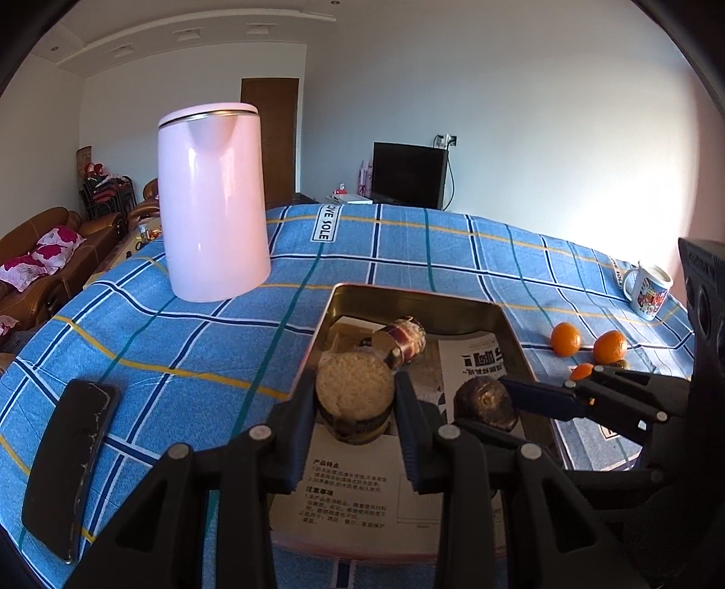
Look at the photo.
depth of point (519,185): 118 cm.
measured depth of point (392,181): 185 cm.
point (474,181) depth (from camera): 143 cm.
